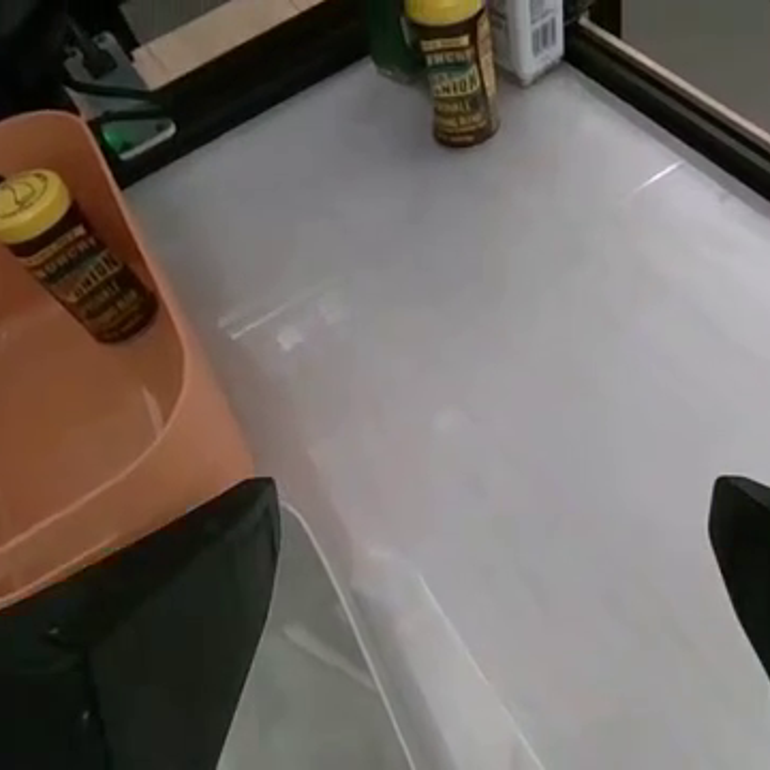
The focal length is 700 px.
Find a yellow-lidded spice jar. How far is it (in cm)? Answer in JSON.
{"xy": [33, 221], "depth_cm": 37.6}
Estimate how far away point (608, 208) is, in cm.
45.4
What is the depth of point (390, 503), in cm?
37.1
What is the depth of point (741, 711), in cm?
29.3
